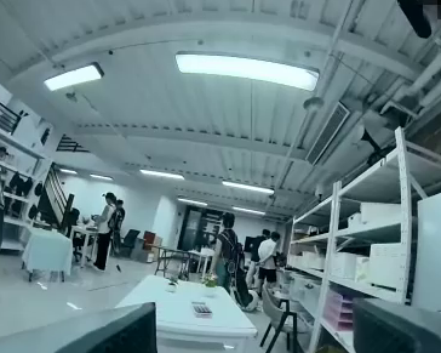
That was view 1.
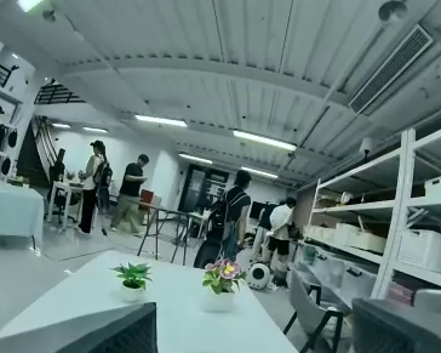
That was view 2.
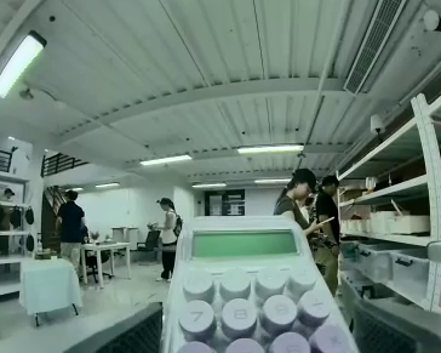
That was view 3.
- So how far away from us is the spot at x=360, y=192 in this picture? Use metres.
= 1.94
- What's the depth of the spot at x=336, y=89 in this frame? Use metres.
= 1.89
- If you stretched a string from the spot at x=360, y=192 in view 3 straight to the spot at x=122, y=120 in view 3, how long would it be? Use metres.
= 3.62
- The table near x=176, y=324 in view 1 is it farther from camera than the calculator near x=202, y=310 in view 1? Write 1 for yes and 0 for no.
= 0
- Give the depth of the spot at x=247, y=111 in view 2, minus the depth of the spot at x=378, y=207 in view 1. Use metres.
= 2.47
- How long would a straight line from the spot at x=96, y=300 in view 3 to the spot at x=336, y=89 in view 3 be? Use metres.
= 4.51
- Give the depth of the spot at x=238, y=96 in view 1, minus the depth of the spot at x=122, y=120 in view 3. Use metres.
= -0.50
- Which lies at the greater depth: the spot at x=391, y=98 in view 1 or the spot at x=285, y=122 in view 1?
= spot at x=285, y=122 in view 1
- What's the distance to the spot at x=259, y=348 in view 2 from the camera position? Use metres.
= 0.30
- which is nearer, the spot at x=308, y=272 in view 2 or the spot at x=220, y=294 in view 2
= spot at x=220, y=294 in view 2
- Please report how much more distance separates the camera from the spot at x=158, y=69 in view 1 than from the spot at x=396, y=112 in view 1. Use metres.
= 0.85
